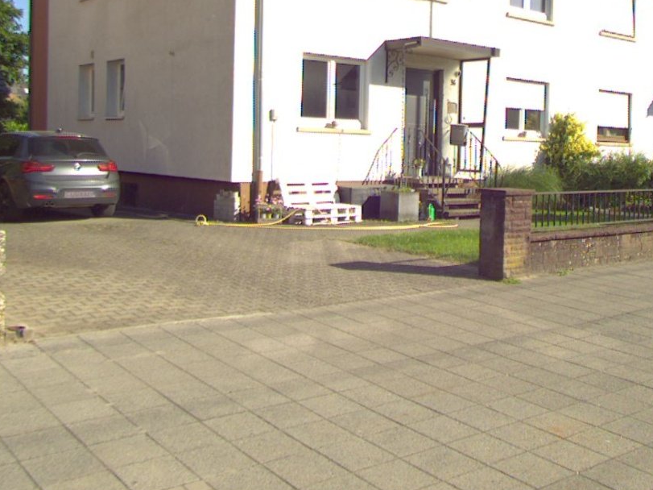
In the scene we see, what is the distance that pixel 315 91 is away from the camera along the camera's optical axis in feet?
57.1

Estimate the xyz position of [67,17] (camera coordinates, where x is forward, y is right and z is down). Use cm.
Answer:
(1885, -614, -519)

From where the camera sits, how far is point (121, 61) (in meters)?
17.2

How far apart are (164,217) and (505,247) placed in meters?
6.87

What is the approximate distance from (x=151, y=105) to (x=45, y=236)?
5405 mm

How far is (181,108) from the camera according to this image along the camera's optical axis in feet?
47.8

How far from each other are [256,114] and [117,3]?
17.3 ft

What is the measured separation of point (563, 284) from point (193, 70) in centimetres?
832

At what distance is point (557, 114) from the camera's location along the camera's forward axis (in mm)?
18346

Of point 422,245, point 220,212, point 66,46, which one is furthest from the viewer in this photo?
point 66,46

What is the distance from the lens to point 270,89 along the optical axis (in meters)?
13.5

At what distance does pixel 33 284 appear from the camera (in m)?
7.40

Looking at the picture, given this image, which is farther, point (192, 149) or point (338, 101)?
point (338, 101)

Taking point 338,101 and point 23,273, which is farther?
point 338,101

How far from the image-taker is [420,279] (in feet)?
27.4

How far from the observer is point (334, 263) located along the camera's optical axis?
9.13 meters

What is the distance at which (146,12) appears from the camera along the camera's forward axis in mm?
15481

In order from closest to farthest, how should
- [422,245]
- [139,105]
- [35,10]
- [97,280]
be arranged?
1. [97,280]
2. [422,245]
3. [139,105]
4. [35,10]

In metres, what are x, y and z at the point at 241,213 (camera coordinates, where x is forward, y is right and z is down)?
(13.45, -1.42, -0.51)

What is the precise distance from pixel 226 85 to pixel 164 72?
2.31 m

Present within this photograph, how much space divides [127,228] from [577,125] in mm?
10988

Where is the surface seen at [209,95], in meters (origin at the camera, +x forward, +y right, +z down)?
(13.71, -2.00, -2.48)

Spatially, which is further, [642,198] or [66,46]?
[66,46]
